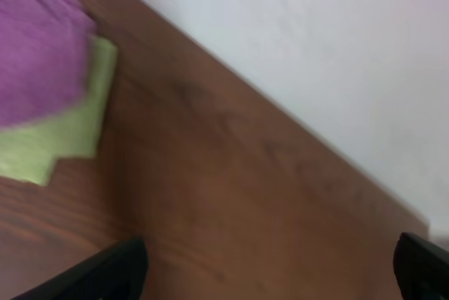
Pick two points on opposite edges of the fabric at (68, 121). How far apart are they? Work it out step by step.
Physical span ≈ 14.9 cm
Endpoints: (10, 177), (110, 82)
Span in the image = √((110 − 10)² + (177 − 82)²) = 138 px
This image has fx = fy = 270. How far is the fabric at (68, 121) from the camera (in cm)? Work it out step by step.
Distance from the camera = focal length × physical span ÷ span in the image = 270 × 14.9 ÷ 138 = 29.2 cm
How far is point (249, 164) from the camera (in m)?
0.488
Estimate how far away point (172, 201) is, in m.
0.381
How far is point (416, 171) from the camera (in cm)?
76.2
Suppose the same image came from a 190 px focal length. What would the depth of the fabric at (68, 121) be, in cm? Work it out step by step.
Distance from the camera = focal length × physical span ÷ span in the image = 190 × 14.9 ÷ 138 = 20.5 cm
